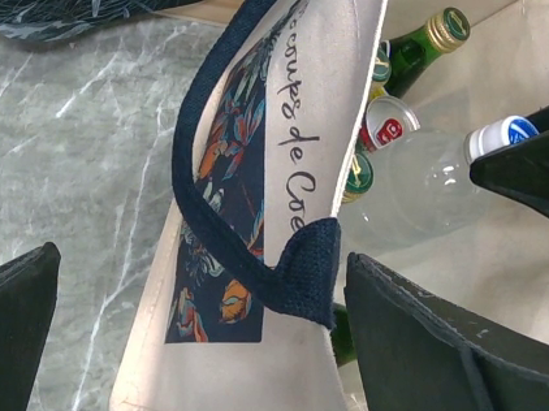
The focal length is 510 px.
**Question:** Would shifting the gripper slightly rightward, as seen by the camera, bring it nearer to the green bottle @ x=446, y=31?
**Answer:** Yes

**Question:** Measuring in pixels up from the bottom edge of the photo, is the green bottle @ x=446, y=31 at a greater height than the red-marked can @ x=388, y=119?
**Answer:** Yes

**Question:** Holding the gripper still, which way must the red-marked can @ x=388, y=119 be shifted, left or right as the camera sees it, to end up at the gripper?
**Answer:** Left

